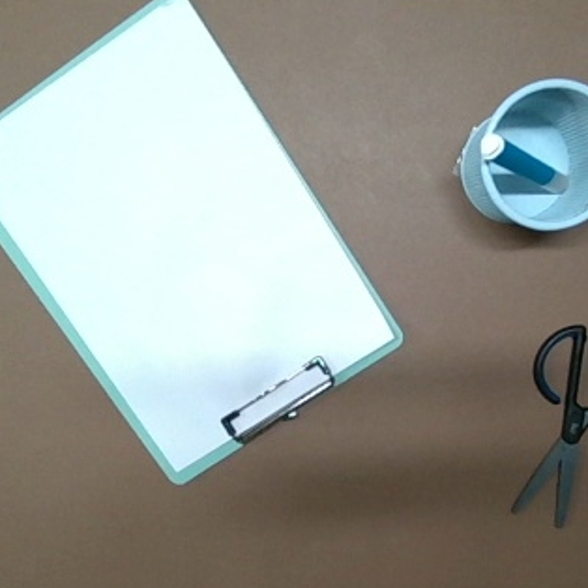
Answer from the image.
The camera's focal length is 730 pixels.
Tip to tip, the clipboard at pixel (137, 186) measures about 12.1 inches.
The estimated width of the clipboard at pixel (137, 186) is 8.7 inches.
Straight-line distance, the clipboard at pixel (137, 186) to the blue marker at pixel (499, 150): 10.7 inches.
Weighing the clipboard at pixel (137, 186) against the blue marker for camera distance, the nearer is the blue marker.
